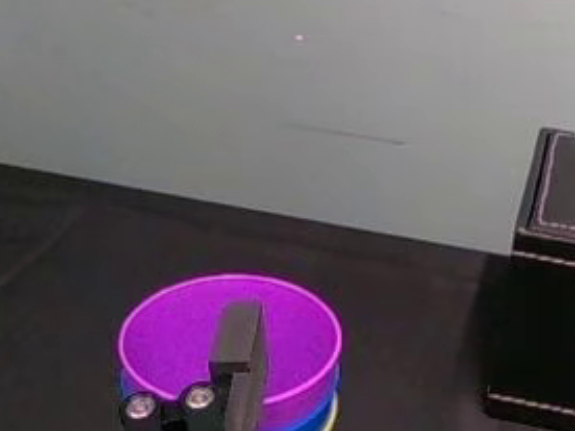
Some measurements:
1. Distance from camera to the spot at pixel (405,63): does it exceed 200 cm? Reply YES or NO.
NO
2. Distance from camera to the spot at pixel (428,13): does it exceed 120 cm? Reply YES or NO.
NO
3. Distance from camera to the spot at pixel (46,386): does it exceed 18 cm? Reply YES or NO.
YES
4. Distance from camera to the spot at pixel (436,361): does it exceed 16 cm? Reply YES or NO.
YES
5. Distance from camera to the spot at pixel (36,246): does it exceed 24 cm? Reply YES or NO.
YES
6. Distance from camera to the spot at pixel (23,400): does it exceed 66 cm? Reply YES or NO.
NO
